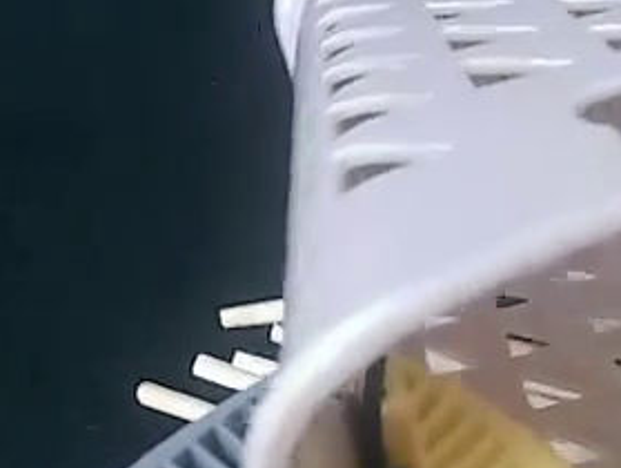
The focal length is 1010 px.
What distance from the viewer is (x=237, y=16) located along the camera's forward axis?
0.267m

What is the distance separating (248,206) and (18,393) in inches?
2.96

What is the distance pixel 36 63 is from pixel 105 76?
0.059 ft

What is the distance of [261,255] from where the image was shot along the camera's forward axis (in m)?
0.267

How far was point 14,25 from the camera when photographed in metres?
0.272

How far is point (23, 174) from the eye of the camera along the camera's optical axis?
0.272m

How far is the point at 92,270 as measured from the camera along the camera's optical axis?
27.0 cm

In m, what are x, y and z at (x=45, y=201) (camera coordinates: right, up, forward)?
(-0.067, 0.008, 0.271)

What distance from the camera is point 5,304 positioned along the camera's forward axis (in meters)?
0.272

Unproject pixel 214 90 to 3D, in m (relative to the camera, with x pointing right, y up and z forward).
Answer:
(-0.025, 0.037, 0.267)

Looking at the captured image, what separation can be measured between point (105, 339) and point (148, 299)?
1.5 centimetres

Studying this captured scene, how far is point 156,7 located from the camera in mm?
269

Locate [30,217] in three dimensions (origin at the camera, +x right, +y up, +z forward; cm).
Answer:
(-7.1, 0.4, 27.2)

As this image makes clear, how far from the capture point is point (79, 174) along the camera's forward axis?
0.888 ft

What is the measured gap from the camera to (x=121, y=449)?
269 millimetres

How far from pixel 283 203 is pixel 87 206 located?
0.164 ft
